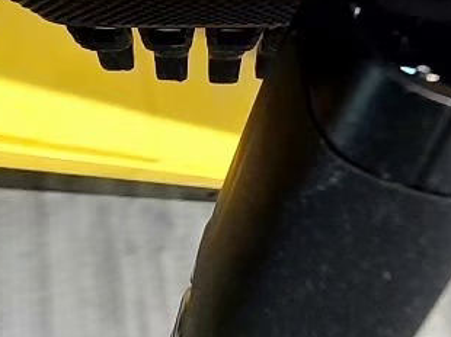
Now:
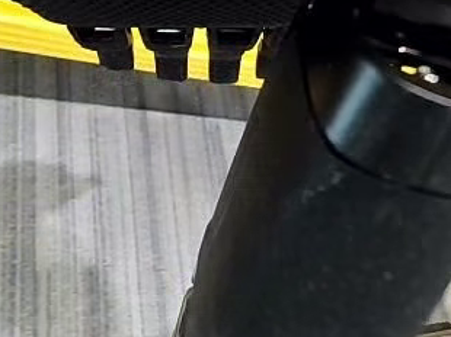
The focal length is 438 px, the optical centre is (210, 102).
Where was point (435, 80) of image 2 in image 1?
on the gripper
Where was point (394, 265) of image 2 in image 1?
on the gripper
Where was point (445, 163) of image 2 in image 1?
on the gripper
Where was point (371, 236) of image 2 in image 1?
on the gripper
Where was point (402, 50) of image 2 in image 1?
on the gripper
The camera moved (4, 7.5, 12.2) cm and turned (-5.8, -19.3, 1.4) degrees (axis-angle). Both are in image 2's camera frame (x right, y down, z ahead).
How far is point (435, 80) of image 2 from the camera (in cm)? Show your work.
Same point in image 1: it moves with the camera, so can't triangulate
Depth: about 5.8 cm
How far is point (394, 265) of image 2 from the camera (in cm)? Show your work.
Same point in image 1: it moves with the camera, so can't triangulate
Depth: about 6.3 cm
